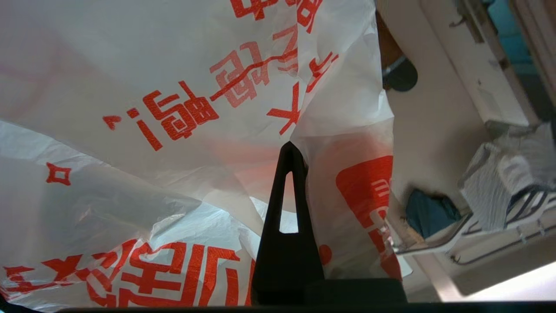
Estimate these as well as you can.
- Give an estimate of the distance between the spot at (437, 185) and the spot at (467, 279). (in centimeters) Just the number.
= 37.4
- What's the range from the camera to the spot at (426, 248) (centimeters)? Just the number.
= 104.9
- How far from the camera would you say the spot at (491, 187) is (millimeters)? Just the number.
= 861
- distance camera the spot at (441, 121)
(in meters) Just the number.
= 0.943
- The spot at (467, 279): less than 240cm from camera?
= yes
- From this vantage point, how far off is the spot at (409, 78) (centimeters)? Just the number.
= 93.5
